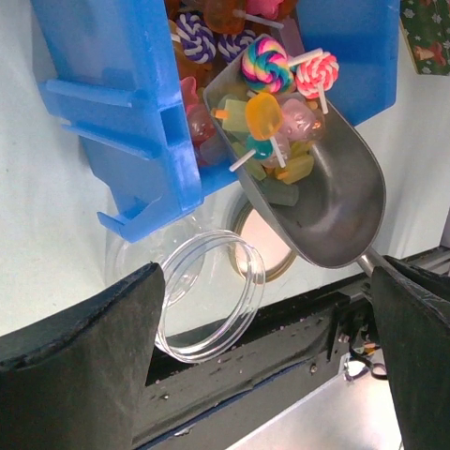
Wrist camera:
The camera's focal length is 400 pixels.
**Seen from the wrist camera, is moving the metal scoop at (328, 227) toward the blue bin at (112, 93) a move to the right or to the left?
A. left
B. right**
A.

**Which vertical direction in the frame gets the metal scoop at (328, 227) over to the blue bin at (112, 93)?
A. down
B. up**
B.

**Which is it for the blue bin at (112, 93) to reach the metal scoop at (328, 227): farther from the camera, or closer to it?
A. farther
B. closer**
A.

